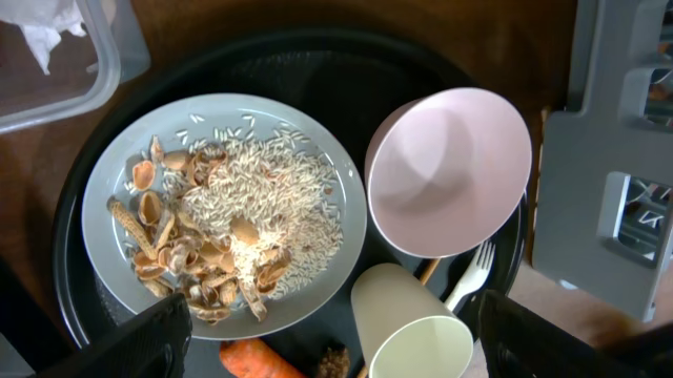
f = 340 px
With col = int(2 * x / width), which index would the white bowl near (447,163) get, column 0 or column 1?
column 1
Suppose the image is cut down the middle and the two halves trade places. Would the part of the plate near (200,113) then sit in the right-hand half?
yes
